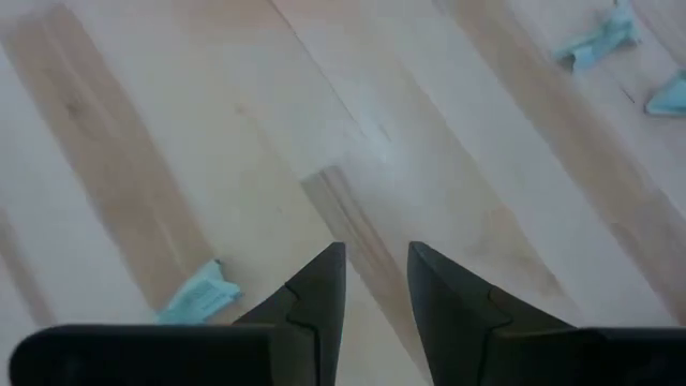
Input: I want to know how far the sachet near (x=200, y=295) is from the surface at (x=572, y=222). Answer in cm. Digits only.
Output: 19.7
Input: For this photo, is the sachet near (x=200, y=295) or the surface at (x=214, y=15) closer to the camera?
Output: sachet near (x=200, y=295)
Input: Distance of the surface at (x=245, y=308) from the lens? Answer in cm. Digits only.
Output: 16.6
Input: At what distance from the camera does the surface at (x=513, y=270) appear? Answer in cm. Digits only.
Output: 18.3
